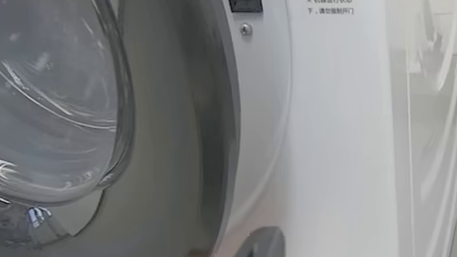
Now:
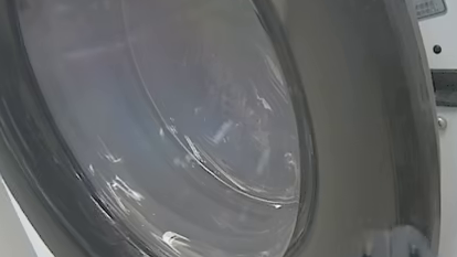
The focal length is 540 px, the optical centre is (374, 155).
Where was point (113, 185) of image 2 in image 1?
out of view
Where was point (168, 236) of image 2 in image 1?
out of view
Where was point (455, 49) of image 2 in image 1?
out of view
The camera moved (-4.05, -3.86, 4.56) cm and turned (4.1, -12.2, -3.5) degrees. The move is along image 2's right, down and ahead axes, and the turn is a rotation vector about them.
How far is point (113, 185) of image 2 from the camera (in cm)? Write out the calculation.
In image 1: out of view, so can't triangulate
Depth ~ 45.1 cm
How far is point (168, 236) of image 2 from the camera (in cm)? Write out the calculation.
In image 1: out of view, so can't triangulate
Depth ~ 43.9 cm
